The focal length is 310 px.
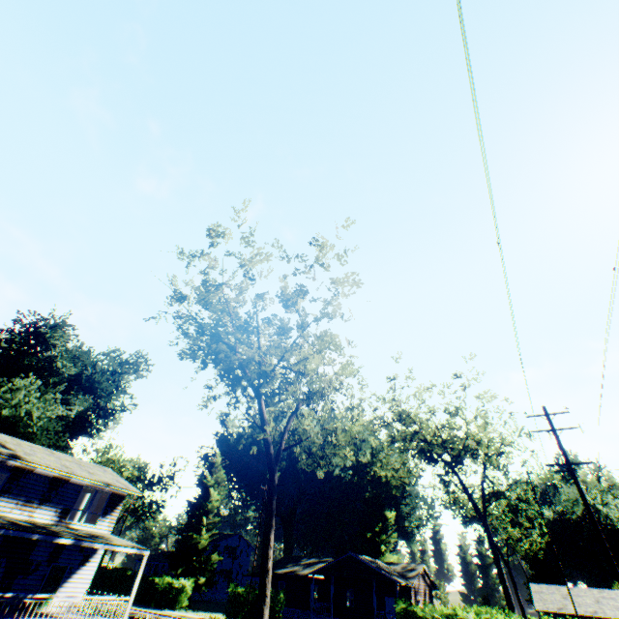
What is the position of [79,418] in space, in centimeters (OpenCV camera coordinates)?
(-2776, 1315, 3741)

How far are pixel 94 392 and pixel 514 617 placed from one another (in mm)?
48719

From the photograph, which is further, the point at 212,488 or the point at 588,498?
the point at 588,498

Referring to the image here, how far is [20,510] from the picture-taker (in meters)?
19.7

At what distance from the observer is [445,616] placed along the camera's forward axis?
24391 millimetres

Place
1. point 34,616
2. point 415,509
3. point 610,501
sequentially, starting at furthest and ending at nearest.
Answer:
point 415,509 → point 610,501 → point 34,616

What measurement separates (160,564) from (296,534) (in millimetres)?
27634

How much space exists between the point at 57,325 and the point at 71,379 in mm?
8062

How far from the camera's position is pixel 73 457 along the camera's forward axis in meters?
26.6

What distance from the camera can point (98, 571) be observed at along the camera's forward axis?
44.1 meters

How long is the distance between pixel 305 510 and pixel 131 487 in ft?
146

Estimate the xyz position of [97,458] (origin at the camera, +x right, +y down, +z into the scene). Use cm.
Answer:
(-3743, 2634, 5456)

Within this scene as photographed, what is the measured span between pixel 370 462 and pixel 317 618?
34116 millimetres

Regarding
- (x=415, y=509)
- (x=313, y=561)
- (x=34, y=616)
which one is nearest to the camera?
(x=34, y=616)

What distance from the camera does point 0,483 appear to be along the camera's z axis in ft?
63.9

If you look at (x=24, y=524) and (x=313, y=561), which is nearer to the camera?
(x=24, y=524)

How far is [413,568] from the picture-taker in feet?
128

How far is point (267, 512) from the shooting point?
657 inches

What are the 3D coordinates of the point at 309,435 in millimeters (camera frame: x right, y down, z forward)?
(32, 8296, 20344)

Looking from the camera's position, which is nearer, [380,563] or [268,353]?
[268,353]

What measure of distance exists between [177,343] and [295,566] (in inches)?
1643

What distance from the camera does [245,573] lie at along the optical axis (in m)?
61.9

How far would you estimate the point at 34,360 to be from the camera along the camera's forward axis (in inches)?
1534
